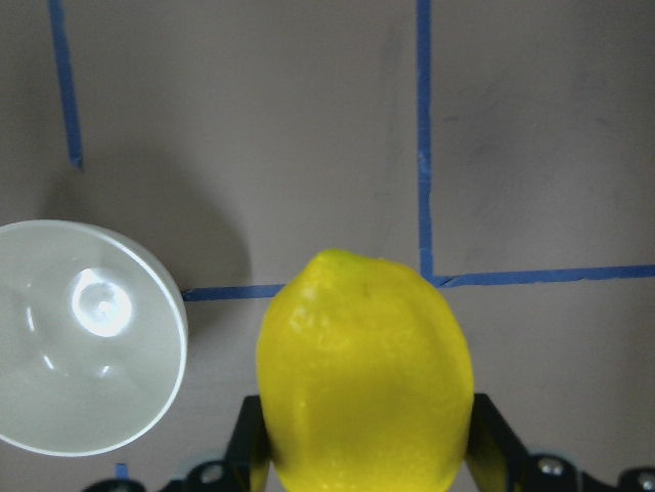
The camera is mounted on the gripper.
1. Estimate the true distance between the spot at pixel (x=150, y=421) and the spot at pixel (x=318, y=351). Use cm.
21.6 cm
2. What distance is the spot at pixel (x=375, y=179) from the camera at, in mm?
342 mm
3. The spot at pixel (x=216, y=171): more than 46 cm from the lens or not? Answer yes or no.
no
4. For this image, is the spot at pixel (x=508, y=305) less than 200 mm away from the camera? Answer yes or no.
no
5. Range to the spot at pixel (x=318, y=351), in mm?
132 mm
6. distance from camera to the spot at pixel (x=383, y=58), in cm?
32.5 cm
